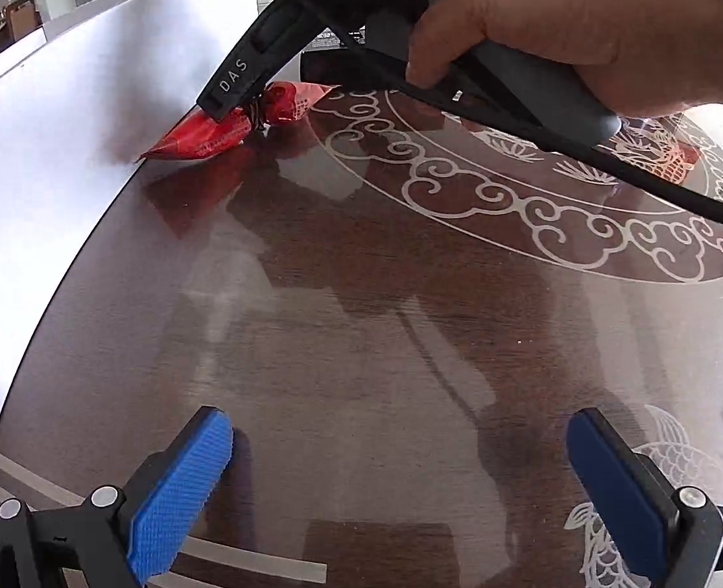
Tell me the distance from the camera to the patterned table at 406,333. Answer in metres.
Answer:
approx. 0.138 m
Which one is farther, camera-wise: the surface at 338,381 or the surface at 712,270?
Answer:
the surface at 712,270
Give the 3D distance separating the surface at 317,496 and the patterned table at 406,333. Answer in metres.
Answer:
approx. 0.063 m
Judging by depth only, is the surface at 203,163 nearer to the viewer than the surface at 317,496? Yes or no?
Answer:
no
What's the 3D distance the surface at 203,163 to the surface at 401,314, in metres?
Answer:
approx. 0.150 m
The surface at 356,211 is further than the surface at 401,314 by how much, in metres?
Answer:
approx. 0.034 m
